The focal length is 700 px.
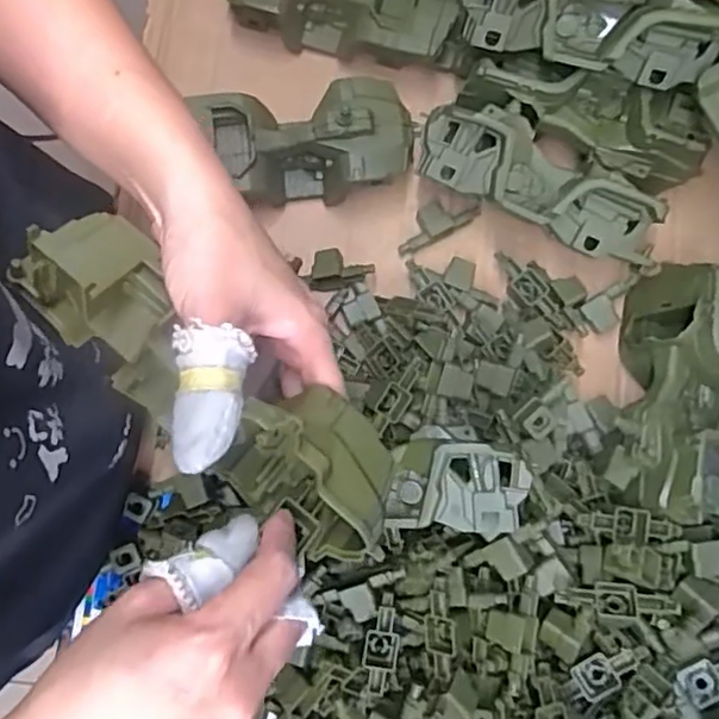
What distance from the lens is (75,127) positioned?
0.288 metres

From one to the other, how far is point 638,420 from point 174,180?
1.110ft

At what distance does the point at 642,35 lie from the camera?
461mm

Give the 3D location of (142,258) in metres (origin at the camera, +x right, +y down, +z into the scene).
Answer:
(-0.090, -0.042, 0.279)

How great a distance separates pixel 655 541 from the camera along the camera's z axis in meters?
0.448

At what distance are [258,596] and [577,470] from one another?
0.909 ft

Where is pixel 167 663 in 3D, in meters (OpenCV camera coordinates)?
(-0.064, 0.099, 0.231)

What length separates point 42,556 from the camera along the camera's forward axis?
299 mm

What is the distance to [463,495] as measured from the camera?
42.9 centimetres

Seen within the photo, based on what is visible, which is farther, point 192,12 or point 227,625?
point 192,12

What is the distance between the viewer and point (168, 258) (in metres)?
0.266

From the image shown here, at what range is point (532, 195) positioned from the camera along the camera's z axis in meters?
0.507

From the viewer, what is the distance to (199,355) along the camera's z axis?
25.1 centimetres

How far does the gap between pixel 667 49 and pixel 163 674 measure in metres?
0.469

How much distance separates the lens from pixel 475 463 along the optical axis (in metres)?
0.428

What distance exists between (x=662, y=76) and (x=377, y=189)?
21.0 cm

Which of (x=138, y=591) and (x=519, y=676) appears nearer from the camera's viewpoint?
(x=138, y=591)

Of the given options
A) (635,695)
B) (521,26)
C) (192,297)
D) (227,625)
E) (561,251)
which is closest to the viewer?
(227,625)

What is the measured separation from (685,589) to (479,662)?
13.5cm

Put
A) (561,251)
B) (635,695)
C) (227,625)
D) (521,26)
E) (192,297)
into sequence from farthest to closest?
(561,251) → (521,26) → (635,695) → (192,297) → (227,625)

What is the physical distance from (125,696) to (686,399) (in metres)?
0.403

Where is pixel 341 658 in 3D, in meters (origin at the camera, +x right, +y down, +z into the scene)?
(-0.014, 0.186, 0.453)

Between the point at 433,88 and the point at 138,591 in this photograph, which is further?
the point at 433,88
